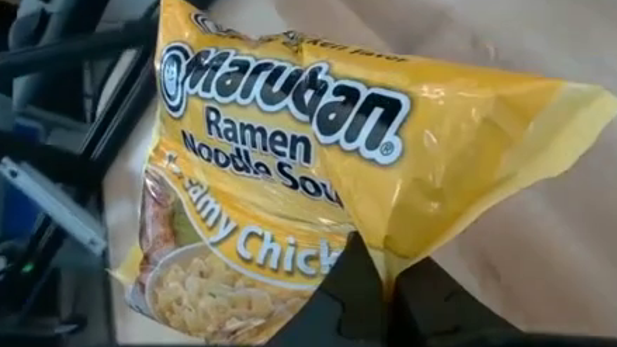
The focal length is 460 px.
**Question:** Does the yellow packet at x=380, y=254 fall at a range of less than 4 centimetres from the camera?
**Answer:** Nope

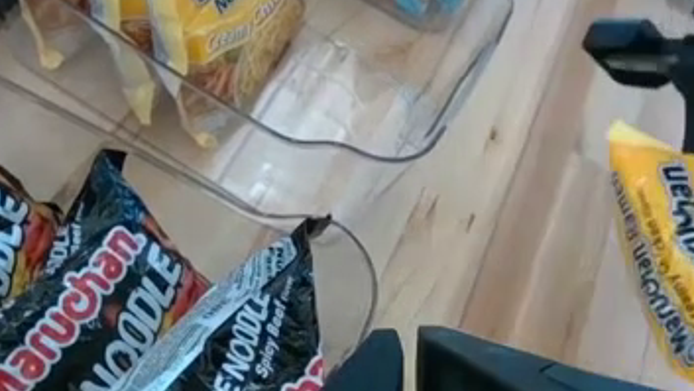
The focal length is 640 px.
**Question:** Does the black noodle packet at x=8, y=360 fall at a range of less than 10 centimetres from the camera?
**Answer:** Nope

